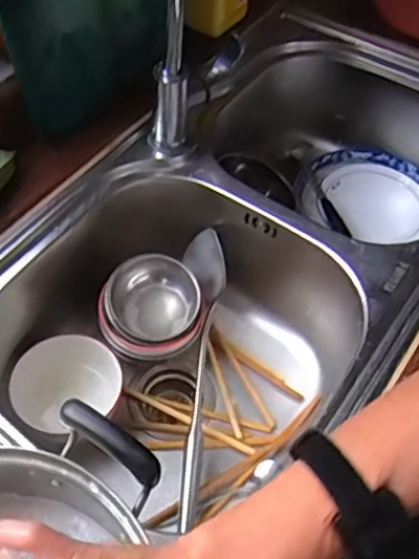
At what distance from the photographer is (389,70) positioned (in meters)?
0.916

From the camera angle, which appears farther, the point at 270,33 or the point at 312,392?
the point at 270,33

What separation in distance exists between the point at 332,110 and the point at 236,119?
15.5cm

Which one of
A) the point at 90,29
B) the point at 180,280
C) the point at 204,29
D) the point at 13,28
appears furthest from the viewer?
the point at 204,29

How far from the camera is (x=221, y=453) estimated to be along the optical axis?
30.31 inches

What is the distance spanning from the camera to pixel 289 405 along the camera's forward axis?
2.678 ft

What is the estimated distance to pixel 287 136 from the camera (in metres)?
1.036

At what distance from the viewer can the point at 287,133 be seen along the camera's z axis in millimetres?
1034

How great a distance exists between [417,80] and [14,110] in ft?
1.884

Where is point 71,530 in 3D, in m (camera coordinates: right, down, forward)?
(-0.102, 0.183, 0.474)

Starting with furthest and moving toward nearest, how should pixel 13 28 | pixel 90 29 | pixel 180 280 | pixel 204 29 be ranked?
pixel 204 29, pixel 180 280, pixel 90 29, pixel 13 28

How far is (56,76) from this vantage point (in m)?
0.702

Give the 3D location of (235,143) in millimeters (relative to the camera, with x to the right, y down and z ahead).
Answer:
(44, -231, 1048)

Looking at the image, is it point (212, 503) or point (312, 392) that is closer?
point (212, 503)

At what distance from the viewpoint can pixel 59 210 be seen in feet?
2.386

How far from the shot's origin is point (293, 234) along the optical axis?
75.0 cm

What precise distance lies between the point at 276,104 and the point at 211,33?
0.179 metres

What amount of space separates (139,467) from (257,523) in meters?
0.074

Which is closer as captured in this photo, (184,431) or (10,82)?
(10,82)

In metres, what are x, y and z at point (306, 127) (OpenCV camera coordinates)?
(0.161, -0.254, 1.038)

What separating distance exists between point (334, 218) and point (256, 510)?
632mm

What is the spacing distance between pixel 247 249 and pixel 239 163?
195 mm

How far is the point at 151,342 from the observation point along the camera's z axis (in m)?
0.772
